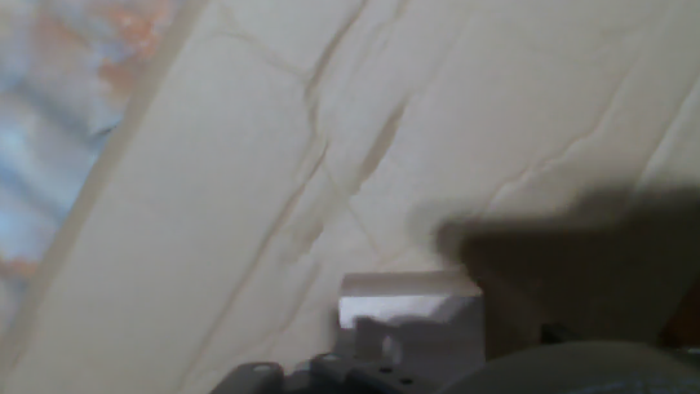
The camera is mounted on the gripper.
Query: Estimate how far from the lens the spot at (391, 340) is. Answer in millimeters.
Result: 237 mm from the camera.
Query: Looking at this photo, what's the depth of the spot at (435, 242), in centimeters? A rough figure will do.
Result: 30 cm from the camera.
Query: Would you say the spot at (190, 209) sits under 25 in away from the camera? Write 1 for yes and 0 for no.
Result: 1
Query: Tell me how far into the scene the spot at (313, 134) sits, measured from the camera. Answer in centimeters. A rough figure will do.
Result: 30 cm.
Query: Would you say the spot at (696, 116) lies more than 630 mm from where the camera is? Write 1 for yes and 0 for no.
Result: 0
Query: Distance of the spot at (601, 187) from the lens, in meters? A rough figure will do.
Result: It's about 0.29 m away.
